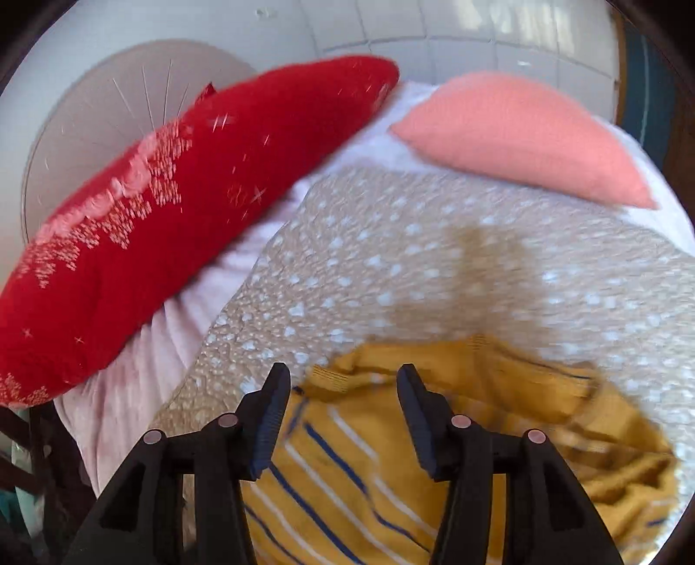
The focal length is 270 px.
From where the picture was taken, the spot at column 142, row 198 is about 26 centimeters away.
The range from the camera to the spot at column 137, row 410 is 25 centimeters.
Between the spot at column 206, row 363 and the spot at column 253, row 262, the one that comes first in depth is the spot at column 206, row 363.
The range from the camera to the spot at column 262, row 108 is 34 centimeters.
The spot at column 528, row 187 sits 30 centimeters from the camera.
